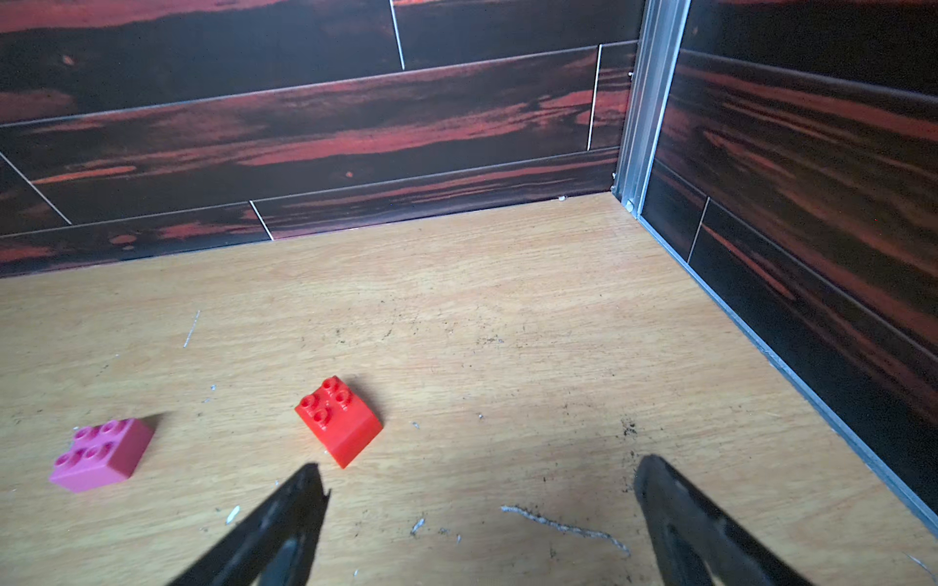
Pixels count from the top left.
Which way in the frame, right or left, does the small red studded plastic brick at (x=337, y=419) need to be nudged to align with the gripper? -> right
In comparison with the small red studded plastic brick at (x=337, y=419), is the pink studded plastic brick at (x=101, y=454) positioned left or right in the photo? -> left
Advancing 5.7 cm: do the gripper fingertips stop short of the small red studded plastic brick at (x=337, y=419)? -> yes
